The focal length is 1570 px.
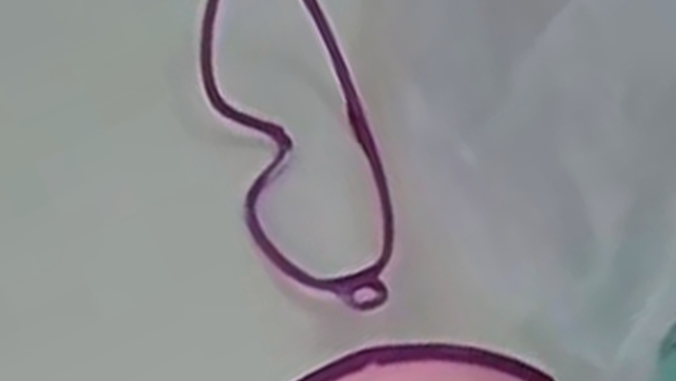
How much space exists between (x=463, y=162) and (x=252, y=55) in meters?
0.111

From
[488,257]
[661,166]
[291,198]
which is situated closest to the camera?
[661,166]

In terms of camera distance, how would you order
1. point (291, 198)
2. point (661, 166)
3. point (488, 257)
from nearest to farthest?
point (661, 166)
point (488, 257)
point (291, 198)

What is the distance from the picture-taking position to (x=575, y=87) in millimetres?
459

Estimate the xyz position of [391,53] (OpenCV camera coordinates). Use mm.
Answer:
(20, -52, 601)

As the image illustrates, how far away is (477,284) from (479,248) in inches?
0.54

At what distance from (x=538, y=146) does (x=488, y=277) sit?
0.222 feet

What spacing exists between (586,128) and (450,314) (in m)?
0.123

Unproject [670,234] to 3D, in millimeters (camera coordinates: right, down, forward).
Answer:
(91, 12, 432)

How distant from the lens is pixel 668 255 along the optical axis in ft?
1.419

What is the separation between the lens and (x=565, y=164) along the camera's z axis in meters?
0.477

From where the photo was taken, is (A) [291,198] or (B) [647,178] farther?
(A) [291,198]

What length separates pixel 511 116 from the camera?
513 millimetres

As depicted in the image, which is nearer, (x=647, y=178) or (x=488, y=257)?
(x=647, y=178)

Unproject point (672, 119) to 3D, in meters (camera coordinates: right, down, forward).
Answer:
(0.092, -0.020, 0.434)

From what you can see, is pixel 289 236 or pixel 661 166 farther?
pixel 289 236

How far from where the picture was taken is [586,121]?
460 millimetres

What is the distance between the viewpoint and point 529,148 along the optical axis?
50.3cm

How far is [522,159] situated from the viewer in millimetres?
509

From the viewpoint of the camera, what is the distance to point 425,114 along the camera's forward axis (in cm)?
57.3

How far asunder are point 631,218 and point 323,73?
0.692 ft

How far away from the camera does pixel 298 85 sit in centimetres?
62.4
